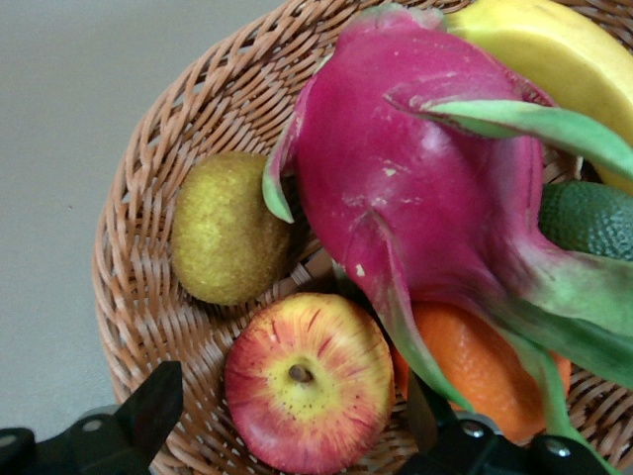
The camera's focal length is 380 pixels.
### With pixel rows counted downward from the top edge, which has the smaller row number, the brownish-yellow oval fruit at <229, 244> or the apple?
the brownish-yellow oval fruit

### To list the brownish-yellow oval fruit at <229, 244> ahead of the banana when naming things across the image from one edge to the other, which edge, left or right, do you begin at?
left

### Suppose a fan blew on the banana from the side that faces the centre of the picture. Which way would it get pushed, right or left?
right

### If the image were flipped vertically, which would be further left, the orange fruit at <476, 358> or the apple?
the apple

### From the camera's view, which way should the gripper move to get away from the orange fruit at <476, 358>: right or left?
left

